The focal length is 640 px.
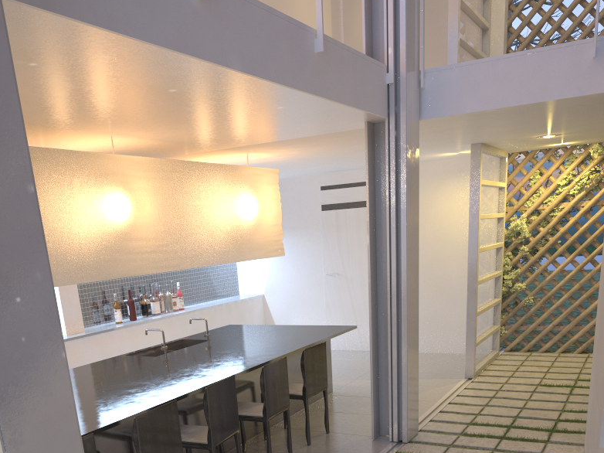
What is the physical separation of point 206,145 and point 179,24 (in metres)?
1.42

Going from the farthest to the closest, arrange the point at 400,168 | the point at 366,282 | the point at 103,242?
1. the point at 366,282
2. the point at 400,168
3. the point at 103,242

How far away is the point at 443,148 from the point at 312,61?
1.88 meters

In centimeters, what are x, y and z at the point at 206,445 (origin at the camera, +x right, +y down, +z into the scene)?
(-31, 69, 200)

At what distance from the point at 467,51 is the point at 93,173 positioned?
7.92 feet

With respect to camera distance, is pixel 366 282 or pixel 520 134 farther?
pixel 366 282

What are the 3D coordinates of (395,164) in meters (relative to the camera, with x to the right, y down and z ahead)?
(0.34, -0.21, 2.55)

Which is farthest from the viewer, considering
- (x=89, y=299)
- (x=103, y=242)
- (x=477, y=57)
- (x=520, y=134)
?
(x=477, y=57)

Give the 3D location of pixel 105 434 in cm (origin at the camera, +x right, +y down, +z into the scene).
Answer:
(-64, 64, 196)

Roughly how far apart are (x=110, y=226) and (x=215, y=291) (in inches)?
100

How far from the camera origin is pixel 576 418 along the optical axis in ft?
8.98

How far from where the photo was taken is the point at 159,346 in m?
3.18

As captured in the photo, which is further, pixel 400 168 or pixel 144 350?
pixel 144 350

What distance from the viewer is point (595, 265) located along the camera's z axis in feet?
13.7

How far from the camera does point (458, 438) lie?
2554 mm

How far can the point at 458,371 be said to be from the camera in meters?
3.82

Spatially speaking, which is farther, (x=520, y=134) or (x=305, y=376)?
(x=520, y=134)

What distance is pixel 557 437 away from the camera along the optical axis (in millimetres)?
2490

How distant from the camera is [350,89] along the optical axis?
7.46ft

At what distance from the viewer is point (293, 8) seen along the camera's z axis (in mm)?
3506

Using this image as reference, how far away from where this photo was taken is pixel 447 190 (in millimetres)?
4422

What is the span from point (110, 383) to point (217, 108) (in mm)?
1029

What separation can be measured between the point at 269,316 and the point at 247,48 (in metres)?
3.49
